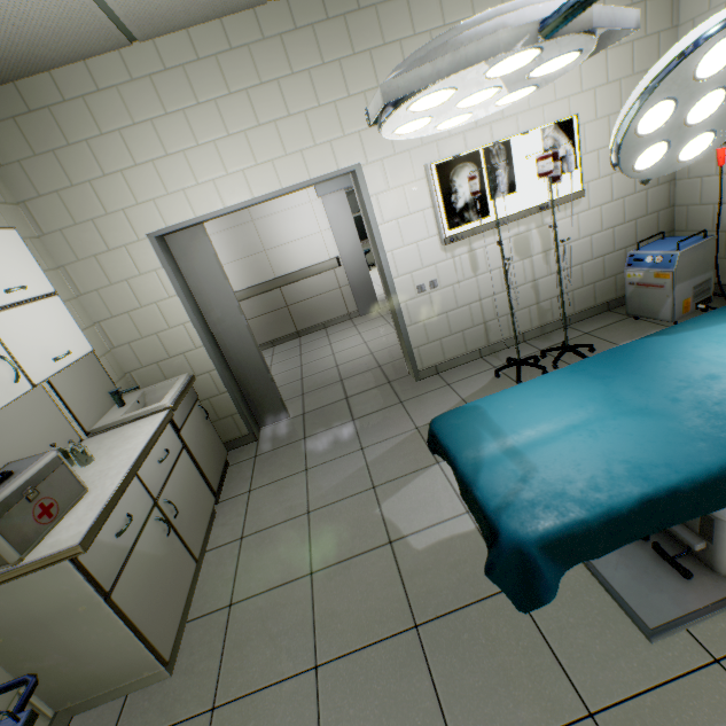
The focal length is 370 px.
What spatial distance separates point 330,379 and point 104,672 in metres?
3.25

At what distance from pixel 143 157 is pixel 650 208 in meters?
4.67

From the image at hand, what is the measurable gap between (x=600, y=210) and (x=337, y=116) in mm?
2669

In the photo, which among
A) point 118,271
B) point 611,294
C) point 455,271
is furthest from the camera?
point 611,294

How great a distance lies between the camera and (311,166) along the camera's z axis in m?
3.04

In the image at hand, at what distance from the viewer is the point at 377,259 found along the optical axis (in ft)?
11.6

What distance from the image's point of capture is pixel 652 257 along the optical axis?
10.5ft

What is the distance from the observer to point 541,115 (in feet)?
10.5

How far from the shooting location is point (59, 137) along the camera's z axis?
8.84ft

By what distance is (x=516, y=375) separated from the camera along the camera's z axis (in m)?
3.24

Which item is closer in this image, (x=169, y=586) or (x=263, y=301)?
(x=169, y=586)

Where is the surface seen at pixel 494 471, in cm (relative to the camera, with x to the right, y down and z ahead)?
(45, 37, 125)

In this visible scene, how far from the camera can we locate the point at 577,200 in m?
3.53

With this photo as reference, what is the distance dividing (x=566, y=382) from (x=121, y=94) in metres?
3.51

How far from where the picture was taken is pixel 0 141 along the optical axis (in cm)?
265

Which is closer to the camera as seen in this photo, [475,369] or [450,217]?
[450,217]

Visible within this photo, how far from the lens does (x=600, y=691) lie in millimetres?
1352

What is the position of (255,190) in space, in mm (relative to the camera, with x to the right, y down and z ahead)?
(-891, -1425, 3032)

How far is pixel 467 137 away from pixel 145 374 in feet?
11.7

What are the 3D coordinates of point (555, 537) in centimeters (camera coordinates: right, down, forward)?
(52, 47, 100)

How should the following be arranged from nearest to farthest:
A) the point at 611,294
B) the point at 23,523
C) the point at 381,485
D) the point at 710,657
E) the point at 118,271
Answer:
the point at 710,657
the point at 23,523
the point at 381,485
the point at 118,271
the point at 611,294

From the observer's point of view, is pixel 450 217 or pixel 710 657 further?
pixel 450 217

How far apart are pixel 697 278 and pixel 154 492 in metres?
4.52
